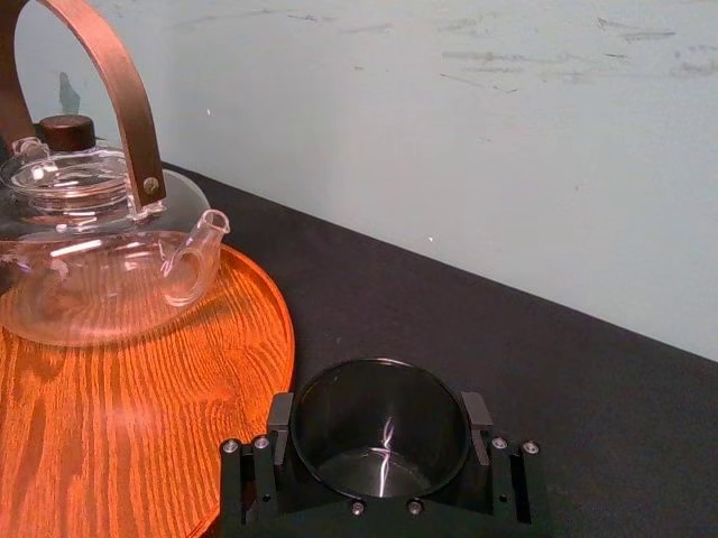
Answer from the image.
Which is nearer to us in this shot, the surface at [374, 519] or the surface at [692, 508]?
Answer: The surface at [374, 519] is nearer the lens.
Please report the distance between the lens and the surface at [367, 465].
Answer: Looks like 18.8 centimeters.
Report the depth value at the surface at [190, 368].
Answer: I'd say 26.1 centimeters.
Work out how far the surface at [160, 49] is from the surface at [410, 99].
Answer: My estimate is 34.2 centimeters.
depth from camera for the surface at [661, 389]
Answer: Its depth is about 26.5 centimeters.
